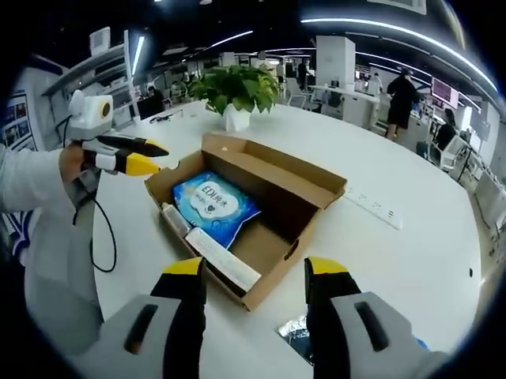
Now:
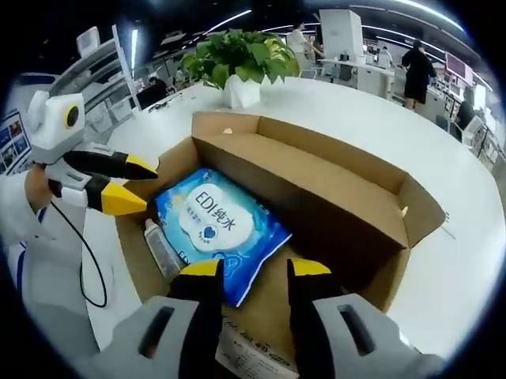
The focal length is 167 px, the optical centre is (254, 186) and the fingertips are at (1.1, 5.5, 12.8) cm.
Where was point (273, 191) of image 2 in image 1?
[252, 185]
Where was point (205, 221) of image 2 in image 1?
[208, 202]
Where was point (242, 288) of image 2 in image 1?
[229, 239]
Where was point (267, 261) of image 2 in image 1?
[245, 223]
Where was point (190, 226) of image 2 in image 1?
[198, 205]
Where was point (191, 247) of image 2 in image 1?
[198, 217]
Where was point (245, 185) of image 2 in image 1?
[234, 182]
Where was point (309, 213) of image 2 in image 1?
[270, 195]
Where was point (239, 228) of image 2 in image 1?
[229, 206]
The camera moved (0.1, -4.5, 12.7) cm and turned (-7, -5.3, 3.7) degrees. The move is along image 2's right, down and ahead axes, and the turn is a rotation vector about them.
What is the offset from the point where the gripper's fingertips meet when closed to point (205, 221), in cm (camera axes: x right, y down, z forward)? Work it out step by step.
Same point in image 1: (208, 202)
Lens distortion: small
Corrected for the turn = (208, 202) rotated by (7, 5.3, -3.7) degrees = (225, 184)
Parallax in y = 184 - 221 = -37 px
Pixels from centre = 184 - 186 = -2 px
Depth = (focal length * move down - pixels from centre * move ahead) / parallax = (167 * (-4.5) - (-2) * 12.7) / (-37) = (-751.5 - (-25.4)) / (-37) = -726.1 / (-37) = 19.6 cm
Right of the camera: about -6.0 cm
Down from the camera: about 4.3 cm
From the fingertips = (right, down, depth) - fingertips = (-6.0, 4.3, 19.6) - (1.1, 5.5, 12.8) = (-7.1, -1.2, 6.8) cm
Between the fingers? no
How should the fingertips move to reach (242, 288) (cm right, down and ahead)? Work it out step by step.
Same point in image 1: (229, 239)
Lens distortion: too large to triangulate
Estimated depth: about 13.8 cm
Right of the camera: about -1.1 cm
Down from the camera: about 9.7 cm
From the fingertips = (right, down, depth) - fingertips = (-1.1, 9.7, 13.8) - (1.1, 5.5, 12.8) = (-2.2, 4.2, 1.0) cm
Between the fingers? no
